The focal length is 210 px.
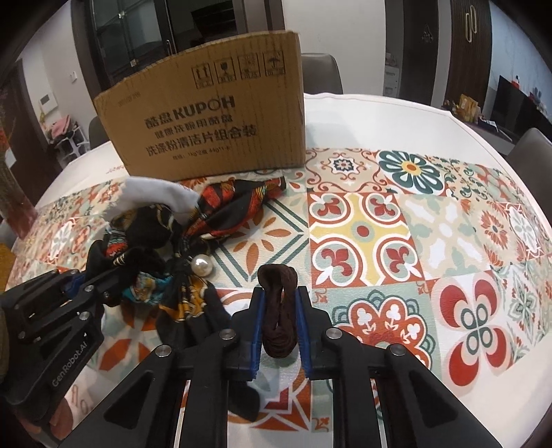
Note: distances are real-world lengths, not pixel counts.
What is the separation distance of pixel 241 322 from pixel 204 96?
0.19m

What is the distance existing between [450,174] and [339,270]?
0.732 feet

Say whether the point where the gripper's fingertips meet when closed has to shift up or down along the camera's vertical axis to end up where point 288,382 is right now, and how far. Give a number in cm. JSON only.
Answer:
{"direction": "down", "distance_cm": 5.0}

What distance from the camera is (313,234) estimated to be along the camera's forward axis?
0.17 m

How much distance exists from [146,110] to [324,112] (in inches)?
12.00

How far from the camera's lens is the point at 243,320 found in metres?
0.09

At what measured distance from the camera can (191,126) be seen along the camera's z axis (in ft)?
0.59

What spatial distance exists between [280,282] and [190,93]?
0.18 m

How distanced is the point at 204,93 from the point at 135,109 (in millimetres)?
80

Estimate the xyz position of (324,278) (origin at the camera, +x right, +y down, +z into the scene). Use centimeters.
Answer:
(3.2, 2.9, 14.6)

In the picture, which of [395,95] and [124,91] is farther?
[395,95]

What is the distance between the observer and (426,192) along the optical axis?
18.9 cm

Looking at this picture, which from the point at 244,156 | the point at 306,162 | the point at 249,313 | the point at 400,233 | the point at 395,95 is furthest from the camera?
the point at 395,95

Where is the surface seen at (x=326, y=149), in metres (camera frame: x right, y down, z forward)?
(0.060, -0.113, 0.252)

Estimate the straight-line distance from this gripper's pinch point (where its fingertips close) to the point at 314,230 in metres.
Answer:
0.07

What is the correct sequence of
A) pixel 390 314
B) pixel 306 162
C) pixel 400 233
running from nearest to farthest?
pixel 390 314
pixel 400 233
pixel 306 162

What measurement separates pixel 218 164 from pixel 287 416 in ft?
0.78

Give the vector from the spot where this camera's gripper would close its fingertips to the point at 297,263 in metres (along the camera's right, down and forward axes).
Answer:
(0.013, -0.018, 0.027)

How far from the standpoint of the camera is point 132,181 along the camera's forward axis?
0.361ft

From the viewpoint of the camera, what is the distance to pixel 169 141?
19.1 cm

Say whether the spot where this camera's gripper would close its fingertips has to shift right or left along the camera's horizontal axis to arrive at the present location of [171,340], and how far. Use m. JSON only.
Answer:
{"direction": "left", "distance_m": 0.067}

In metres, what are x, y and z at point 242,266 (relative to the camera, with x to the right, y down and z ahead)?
(-0.028, 0.022, 0.159)

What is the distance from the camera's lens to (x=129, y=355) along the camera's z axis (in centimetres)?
11.7

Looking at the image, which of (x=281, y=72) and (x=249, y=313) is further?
(x=281, y=72)

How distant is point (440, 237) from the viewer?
0.15 meters

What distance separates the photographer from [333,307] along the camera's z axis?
0.13 metres

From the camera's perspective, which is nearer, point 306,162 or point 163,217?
point 163,217
